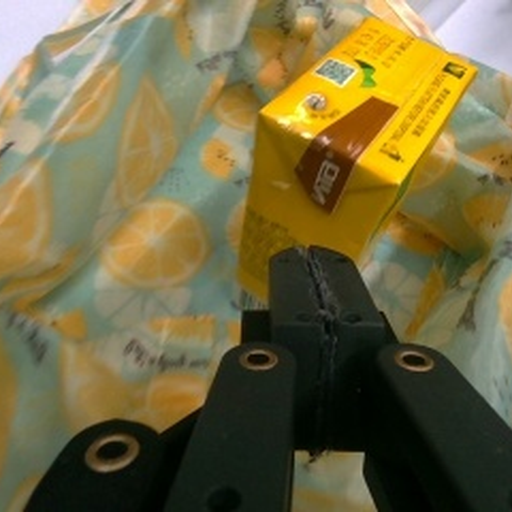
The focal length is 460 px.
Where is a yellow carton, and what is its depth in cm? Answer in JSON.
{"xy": [350, 126], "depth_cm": 13.6}
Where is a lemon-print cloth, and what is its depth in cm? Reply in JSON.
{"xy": [41, 336], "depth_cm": 11.0}
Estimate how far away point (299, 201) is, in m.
0.15
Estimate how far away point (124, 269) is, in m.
0.20
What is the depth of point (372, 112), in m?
0.14
